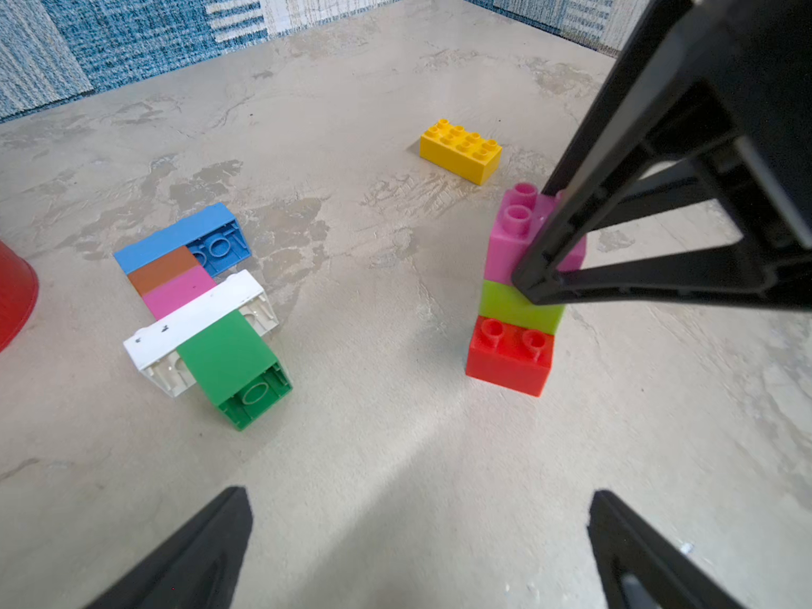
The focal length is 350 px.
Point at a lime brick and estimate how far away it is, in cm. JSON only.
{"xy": [505, 306], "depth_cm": 14.7}
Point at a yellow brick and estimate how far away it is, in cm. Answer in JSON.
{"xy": [456, 150], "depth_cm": 29.4}
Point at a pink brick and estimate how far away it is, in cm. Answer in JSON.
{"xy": [192, 283], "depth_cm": 18.3}
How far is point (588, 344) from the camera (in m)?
0.218
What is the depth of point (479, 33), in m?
0.492
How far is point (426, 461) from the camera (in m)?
0.173
